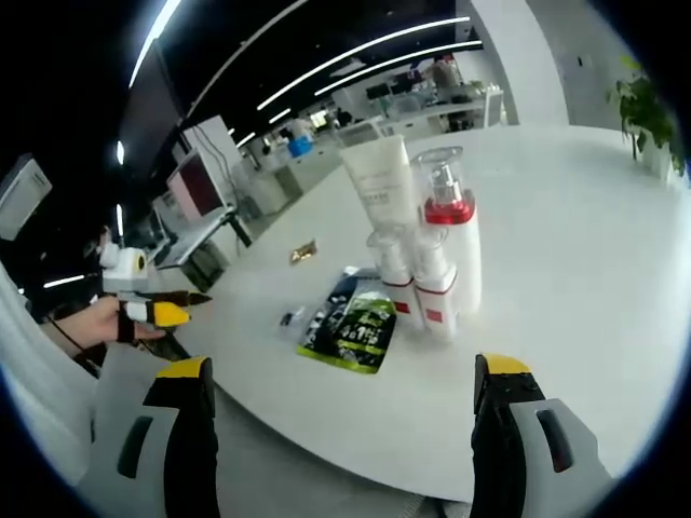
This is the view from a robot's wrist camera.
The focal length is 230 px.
[request] Checking: how far is the green-black sachet at pixel 362,329 from my camera right now?
Options: 26.0 cm | 18.1 cm
[reply] 26.0 cm
[request] How far are the white tube at pixel 380,178 and the green-black sachet at pixel 362,329 from each other?
Options: 29.4 cm | 17.2 cm
[reply] 17.2 cm
[request] I need the actual distance from the surface at 468,414 to the surface at 394,345, not the on-screen one.
Options: 11.0 cm | 6.2 cm
[reply] 11.0 cm
[request] At what distance from the camera does the white tube at pixel 380,178 appear?
Options: 8.3 cm | 16.8 cm
[reply] 16.8 cm
[request] What's the distance from my viewpoint to the surface at 531,245?
Options: 32.7 cm | 16.4 cm | 23.2 cm
[reply] 23.2 cm
[request] Compare the surface at 428,98 with the surface at 417,152: which one is closer to the camera?
Options: the surface at 428,98 | the surface at 417,152
[reply] the surface at 417,152
